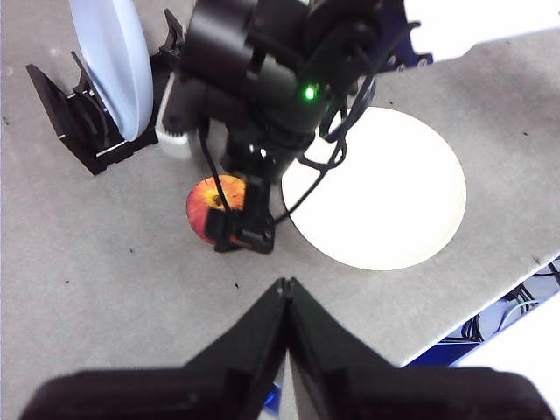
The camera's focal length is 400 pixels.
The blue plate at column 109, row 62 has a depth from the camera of 50cm.
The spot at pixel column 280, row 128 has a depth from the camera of 28cm.
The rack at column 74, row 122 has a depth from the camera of 47cm.
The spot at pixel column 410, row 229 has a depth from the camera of 43cm.
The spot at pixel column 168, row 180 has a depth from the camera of 48cm.
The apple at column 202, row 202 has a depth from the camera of 39cm.
